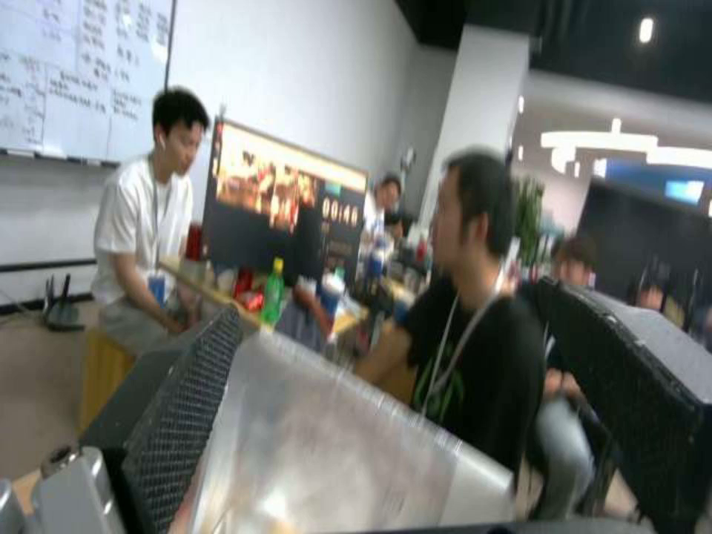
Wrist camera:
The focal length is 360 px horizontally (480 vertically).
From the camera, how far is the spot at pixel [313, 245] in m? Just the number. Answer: 1.37
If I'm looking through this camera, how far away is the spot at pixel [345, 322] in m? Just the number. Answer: 1.49
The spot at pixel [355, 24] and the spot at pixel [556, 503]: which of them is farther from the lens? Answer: spot at pixel [355, 24]
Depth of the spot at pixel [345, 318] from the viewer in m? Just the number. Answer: 1.52
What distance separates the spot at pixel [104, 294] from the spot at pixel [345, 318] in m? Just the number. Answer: 1.00
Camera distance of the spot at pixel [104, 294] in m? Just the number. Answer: 1.48
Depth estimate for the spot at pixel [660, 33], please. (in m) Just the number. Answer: 4.12
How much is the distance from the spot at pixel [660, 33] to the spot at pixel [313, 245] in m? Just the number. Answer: 5.00
